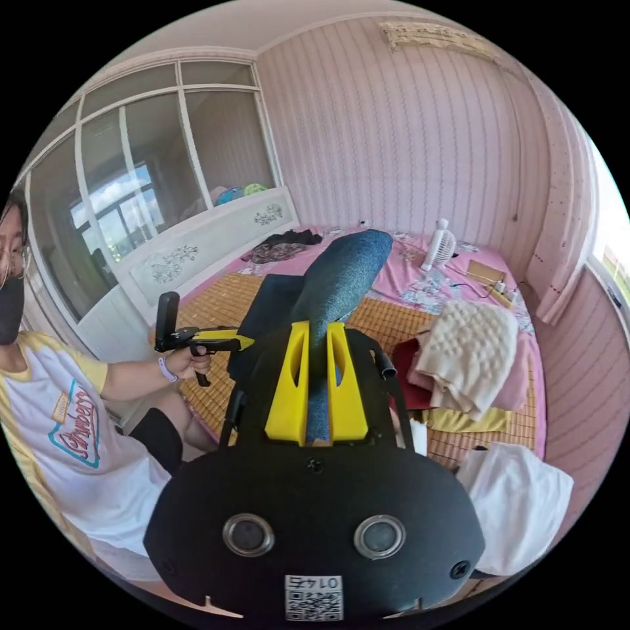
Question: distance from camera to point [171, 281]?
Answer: Approximately 115.1 cm.

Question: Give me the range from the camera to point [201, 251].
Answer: About 128.8 cm.

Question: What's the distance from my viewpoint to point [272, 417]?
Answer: About 6.3 cm.

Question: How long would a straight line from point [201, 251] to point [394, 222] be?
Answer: I get 177.3 cm.

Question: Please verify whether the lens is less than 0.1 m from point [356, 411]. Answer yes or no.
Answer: Yes

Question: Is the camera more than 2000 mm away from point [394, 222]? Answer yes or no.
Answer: No

